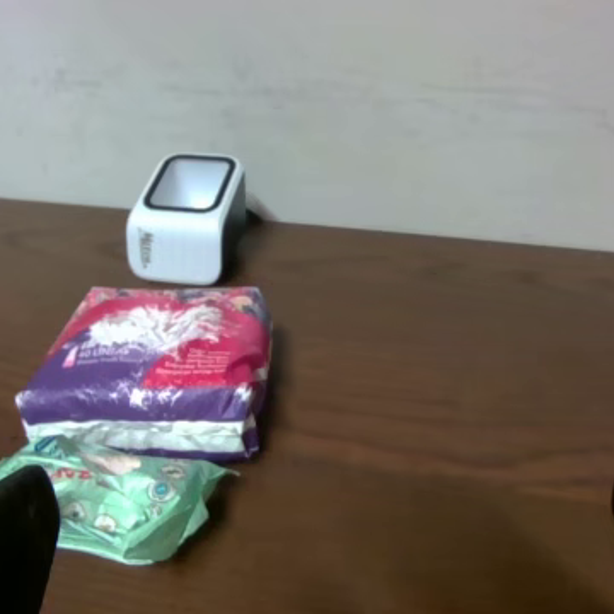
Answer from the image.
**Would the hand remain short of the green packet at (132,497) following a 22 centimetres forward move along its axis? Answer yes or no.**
no

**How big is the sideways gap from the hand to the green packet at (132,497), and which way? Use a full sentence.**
To be in line with the green packet at (132,497), the fingertips should slide 8.8 centimetres left.

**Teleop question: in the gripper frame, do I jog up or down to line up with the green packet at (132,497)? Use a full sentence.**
In gripper coordinates, the vertical direction toward the green packet at (132,497) is down.

